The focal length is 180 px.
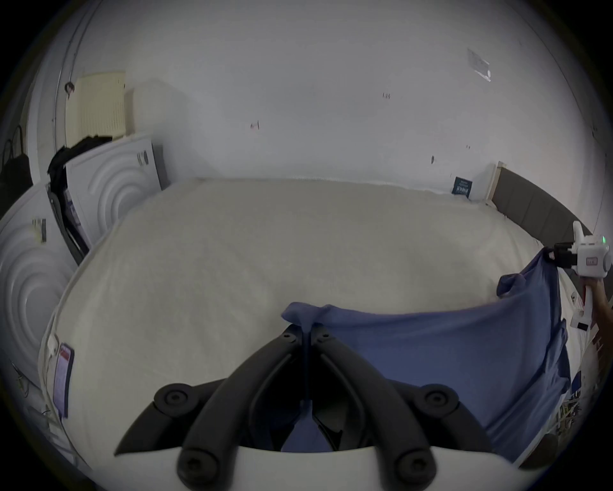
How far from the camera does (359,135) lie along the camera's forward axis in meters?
0.777

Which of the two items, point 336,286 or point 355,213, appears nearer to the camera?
point 336,286

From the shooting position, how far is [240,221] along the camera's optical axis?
0.460 metres

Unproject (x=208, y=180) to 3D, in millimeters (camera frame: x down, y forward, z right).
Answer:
(-331, 784, -495)

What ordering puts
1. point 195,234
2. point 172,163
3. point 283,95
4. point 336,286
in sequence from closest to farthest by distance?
point 336,286 → point 195,234 → point 283,95 → point 172,163

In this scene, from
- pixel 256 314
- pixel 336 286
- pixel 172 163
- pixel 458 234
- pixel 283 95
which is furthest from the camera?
pixel 172 163

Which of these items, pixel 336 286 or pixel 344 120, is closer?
pixel 336 286

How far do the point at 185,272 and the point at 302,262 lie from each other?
233 millimetres

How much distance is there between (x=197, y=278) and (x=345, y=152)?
0.861m

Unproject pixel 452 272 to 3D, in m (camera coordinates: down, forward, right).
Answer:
(0.059, 0.323, 0.332)

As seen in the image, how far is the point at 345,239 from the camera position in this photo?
40.9 centimetres

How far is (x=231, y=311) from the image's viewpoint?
24.8 cm

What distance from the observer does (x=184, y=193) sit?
63.5 centimetres

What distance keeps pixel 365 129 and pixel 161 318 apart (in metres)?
1.032

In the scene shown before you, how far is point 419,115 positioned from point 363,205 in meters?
0.692

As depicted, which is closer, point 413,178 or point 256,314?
point 256,314

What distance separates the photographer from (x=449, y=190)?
89.8 centimetres

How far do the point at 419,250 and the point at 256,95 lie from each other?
0.953m

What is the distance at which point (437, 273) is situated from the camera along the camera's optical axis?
12.63 inches

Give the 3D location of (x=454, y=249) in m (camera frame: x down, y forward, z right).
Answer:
(0.010, 0.390, 0.404)

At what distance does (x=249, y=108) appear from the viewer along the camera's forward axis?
0.706 m

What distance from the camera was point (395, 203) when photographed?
614 mm

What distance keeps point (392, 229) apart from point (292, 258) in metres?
0.290
